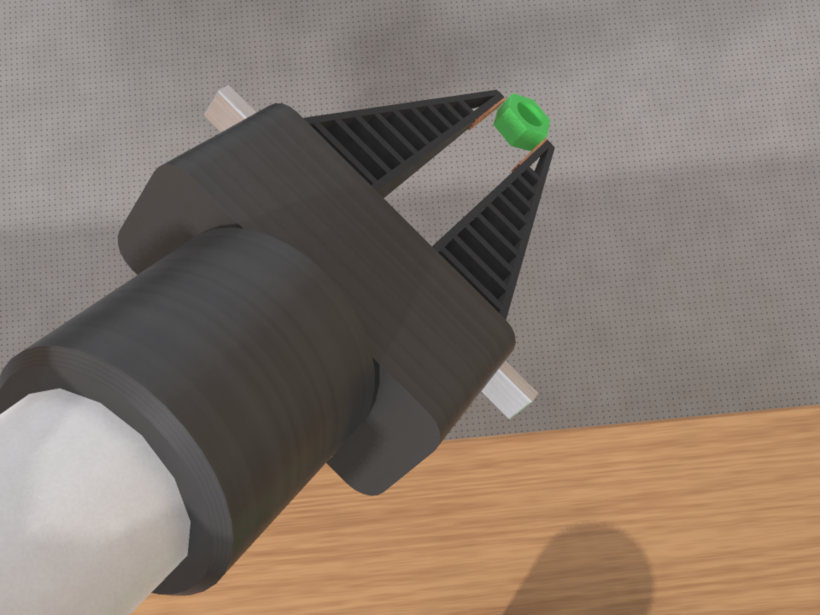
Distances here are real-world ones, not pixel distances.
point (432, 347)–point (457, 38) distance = 55 in
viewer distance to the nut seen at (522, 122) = 15 in
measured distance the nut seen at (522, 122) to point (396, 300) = 6 in
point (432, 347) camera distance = 11 in
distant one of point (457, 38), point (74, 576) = point (457, 38)
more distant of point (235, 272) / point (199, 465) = point (235, 272)
